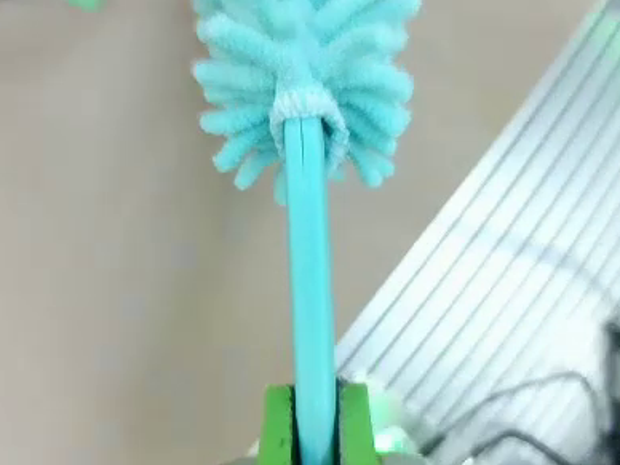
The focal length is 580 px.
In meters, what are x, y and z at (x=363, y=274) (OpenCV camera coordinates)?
(0.044, 0.034, 0.477)

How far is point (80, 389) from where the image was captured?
1.439 feet

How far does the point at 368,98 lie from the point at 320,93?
18mm

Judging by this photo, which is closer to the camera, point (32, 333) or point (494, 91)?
point (32, 333)

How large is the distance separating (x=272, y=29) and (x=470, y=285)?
22.00 inches

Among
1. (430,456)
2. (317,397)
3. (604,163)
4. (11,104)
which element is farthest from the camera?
(604,163)

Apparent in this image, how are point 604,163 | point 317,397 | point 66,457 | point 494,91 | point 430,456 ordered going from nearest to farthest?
1. point 317,397
2. point 66,457
3. point 494,91
4. point 430,456
5. point 604,163

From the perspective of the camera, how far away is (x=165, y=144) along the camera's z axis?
1.429ft

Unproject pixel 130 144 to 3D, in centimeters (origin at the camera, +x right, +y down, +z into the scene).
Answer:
(-13.8, -6.9, 43.0)

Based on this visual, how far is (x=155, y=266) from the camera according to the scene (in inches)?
17.41

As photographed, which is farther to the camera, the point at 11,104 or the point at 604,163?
the point at 604,163

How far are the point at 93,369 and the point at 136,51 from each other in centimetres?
25.7

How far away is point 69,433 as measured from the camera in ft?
1.442

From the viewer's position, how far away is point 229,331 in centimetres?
45.9

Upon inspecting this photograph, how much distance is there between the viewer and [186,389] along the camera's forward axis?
456mm

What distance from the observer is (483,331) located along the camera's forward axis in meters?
0.658

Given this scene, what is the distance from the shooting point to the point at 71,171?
0.422m

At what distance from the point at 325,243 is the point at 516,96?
0.422 m

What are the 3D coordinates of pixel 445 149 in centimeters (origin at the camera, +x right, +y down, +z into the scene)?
(11.5, -7.1, 48.2)

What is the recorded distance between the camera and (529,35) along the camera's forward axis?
1.611ft

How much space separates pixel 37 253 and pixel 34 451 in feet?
0.571

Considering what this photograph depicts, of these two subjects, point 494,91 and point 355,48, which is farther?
point 494,91

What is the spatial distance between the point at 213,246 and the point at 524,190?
0.392 metres
